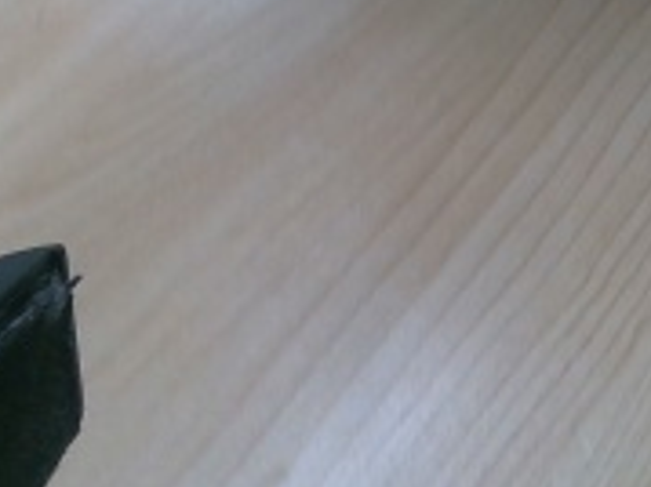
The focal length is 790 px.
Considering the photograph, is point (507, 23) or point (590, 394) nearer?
point (590, 394)

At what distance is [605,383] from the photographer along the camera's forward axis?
0.203 m

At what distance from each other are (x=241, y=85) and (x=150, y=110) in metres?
0.032

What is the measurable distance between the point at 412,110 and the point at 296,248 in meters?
0.059

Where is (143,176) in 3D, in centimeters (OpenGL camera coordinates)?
(-5.8, 2.2, -25.2)

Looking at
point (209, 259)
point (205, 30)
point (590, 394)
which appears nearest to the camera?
point (590, 394)

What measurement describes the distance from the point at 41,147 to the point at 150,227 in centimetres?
5.3

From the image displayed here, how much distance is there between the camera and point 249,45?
271mm

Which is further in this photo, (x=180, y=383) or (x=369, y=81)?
(x=369, y=81)

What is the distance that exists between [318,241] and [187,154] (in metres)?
0.055

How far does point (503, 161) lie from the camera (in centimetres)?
23.7

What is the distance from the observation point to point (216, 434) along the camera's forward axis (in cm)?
21.1

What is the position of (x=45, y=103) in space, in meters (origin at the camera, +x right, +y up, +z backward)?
(-0.096, 0.048, -0.272)

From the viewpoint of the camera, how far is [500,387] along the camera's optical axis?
207 millimetres

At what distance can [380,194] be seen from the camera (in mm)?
238

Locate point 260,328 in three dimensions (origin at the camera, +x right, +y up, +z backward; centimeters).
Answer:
(-1.8, -2.4, -22.3)

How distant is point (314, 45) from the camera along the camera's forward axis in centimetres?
26.7

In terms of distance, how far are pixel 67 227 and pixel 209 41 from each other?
8.1cm

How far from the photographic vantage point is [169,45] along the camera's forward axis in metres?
0.276

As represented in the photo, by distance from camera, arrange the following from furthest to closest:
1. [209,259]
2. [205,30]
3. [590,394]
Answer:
1. [205,30]
2. [209,259]
3. [590,394]

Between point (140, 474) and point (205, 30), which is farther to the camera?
point (205, 30)

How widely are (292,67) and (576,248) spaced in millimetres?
111

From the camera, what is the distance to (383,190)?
0.782 feet
